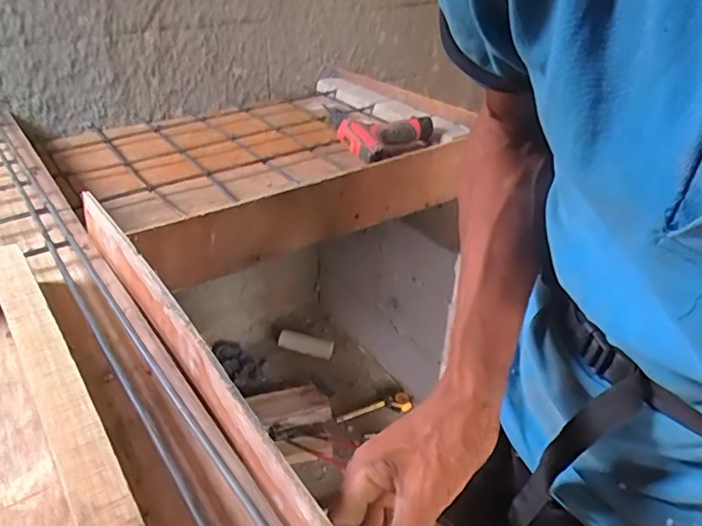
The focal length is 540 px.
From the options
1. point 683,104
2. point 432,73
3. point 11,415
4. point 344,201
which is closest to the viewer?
point 683,104

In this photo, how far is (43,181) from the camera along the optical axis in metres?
0.807

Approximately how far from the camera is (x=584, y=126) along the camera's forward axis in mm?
252

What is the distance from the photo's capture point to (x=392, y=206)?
3.343ft

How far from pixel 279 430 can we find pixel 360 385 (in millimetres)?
358

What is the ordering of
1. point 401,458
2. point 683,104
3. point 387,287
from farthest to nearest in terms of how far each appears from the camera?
point 387,287, point 401,458, point 683,104

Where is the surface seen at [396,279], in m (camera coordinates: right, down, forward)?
(0.130, 0.048, 1.544)

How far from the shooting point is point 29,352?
43.5cm

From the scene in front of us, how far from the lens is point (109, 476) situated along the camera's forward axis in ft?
1.110

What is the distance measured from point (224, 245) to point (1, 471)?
472mm

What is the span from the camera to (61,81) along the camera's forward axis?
3.920 ft

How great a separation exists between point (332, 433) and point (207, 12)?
114.1cm

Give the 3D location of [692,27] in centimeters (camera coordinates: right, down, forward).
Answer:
(12.5, -8.6, 19.7)

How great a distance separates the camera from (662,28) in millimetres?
206

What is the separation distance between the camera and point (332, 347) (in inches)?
70.75

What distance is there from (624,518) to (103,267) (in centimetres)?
58.9

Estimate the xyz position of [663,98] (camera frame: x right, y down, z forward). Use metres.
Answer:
(0.126, -0.066, 0.217)

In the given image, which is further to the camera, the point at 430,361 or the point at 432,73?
the point at 432,73

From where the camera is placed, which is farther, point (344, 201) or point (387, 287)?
point (387, 287)

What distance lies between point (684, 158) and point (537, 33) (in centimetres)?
9.4

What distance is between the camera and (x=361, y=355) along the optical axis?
5.994 ft

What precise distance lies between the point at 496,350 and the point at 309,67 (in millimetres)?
1277
